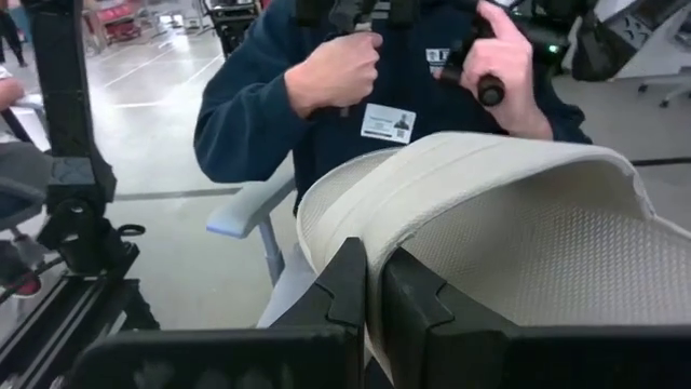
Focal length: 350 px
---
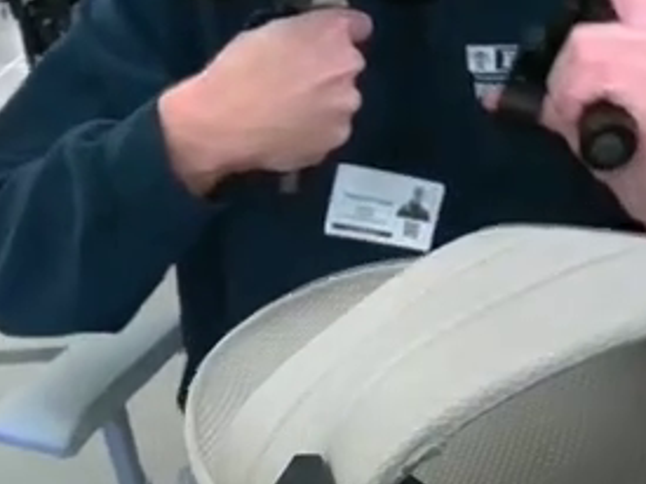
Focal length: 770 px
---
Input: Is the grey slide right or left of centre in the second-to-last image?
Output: right
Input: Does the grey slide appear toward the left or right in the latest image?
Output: right
